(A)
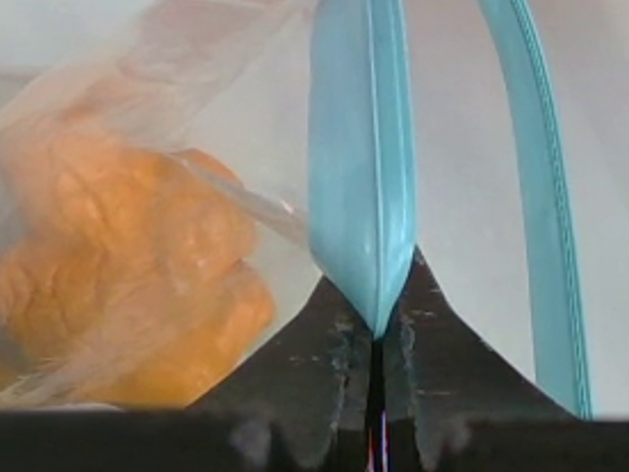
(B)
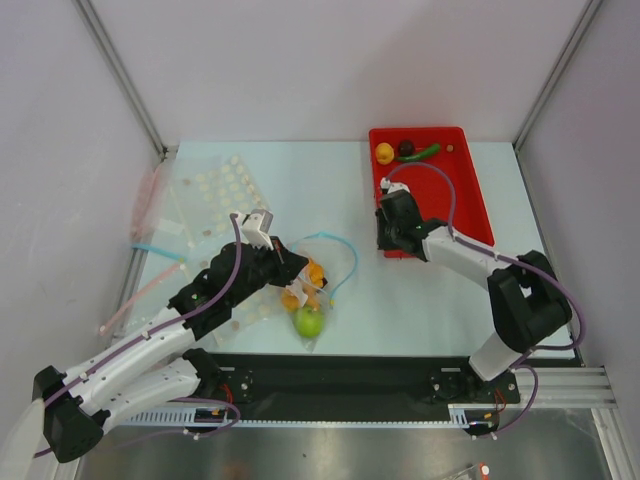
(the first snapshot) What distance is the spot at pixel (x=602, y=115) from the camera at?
46.9 cm

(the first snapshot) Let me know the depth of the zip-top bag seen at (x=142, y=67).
33.9 cm

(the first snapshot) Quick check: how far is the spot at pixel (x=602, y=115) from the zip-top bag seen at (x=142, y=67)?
25.8 cm

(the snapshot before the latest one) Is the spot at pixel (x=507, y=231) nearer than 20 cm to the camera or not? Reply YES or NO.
NO

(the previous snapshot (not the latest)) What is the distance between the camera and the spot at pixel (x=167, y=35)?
35.0 cm

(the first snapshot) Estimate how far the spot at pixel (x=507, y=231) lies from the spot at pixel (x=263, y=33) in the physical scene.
15.1 cm

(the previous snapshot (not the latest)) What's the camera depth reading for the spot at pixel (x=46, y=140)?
30.0 cm

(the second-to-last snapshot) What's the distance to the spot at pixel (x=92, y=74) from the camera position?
32.8 cm

